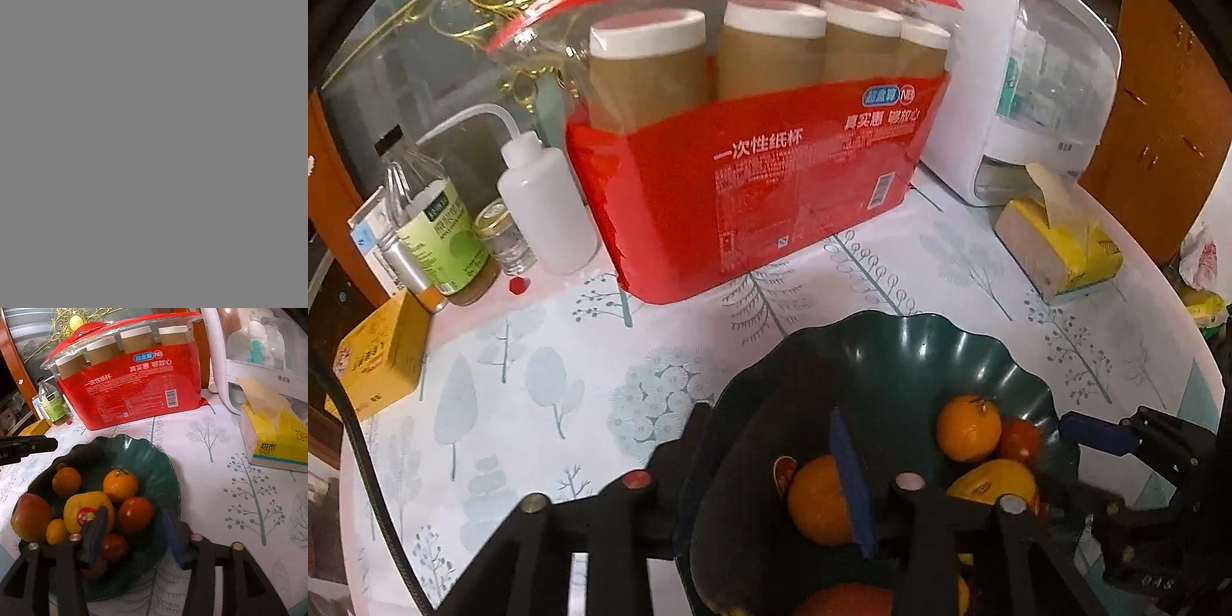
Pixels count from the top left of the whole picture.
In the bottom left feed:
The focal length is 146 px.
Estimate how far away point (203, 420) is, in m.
0.248
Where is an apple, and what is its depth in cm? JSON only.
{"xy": [31, 517], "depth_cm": 13.6}
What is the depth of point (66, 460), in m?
0.222
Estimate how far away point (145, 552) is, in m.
0.119
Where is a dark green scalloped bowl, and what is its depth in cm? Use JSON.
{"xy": [154, 460], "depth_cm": 18.7}
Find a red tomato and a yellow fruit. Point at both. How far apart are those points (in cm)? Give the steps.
Red tomato: pixel (135, 514), depth ≈ 13.4 cm
Yellow fruit: pixel (86, 510), depth ≈ 12.1 cm
Offset in the image plane ≈ 4.4 cm
Depth offset = 13.4 - 12.1 = 1.3 cm
Total distance = √(offset in the image plane² + depth offset²) = √(4.4² + 1.3²) = 4.6 cm
